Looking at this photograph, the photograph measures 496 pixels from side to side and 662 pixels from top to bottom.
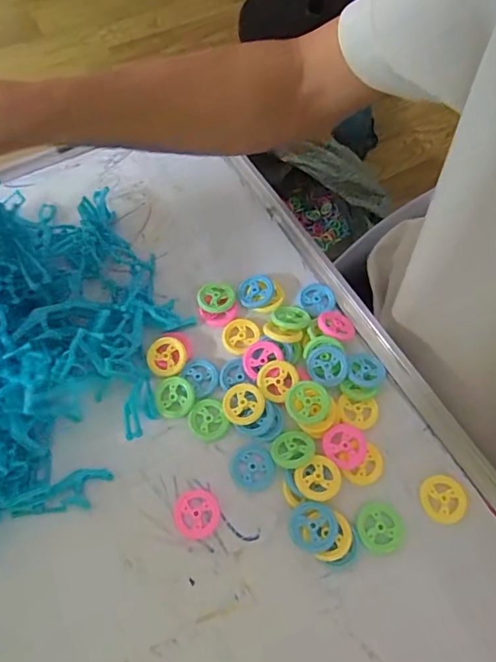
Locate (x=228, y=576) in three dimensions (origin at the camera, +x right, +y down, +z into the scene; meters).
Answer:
(-0.012, 0.154, 0.294)

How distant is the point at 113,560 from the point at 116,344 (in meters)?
0.143

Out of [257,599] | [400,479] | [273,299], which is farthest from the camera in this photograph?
[273,299]

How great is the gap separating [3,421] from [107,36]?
1345mm

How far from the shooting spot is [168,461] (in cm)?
32.3

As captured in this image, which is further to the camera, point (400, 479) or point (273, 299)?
point (273, 299)

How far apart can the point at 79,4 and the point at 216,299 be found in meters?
1.412

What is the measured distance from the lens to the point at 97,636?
0.281 m

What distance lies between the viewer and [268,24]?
1404 millimetres

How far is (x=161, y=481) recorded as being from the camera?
317 millimetres

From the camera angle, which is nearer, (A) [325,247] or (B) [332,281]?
(B) [332,281]

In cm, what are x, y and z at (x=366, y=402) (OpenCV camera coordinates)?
(8.6, 5.1, 33.8)

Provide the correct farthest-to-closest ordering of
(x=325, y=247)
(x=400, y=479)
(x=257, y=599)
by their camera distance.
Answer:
(x=325, y=247) > (x=400, y=479) > (x=257, y=599)

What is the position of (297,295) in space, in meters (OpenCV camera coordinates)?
(0.040, -0.029, 0.377)

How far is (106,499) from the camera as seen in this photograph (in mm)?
310

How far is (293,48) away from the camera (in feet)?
1.014

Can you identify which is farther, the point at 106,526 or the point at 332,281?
the point at 332,281

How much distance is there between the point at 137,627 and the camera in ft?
0.924

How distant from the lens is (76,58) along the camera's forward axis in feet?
4.191

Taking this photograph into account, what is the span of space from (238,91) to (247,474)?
0.250 metres

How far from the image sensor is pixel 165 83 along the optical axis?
0.887 feet

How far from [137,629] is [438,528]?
0.198 m

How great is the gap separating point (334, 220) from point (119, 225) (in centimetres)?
71.7
